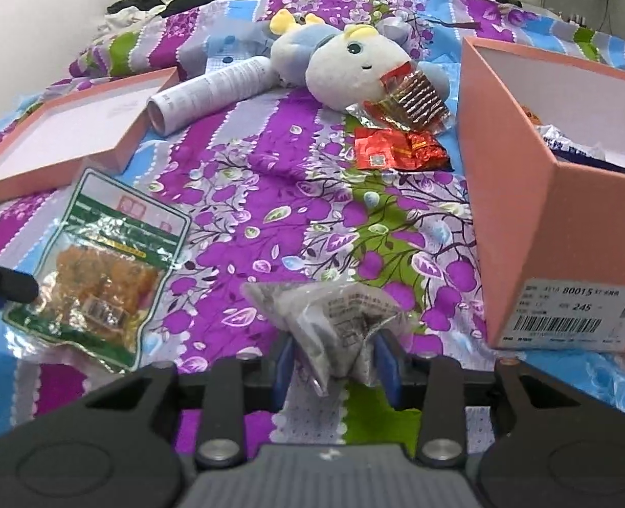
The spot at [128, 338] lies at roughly 212 millimetres from the camera.
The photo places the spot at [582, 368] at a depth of 171 millimetres.
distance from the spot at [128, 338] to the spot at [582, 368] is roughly 272 millimetres
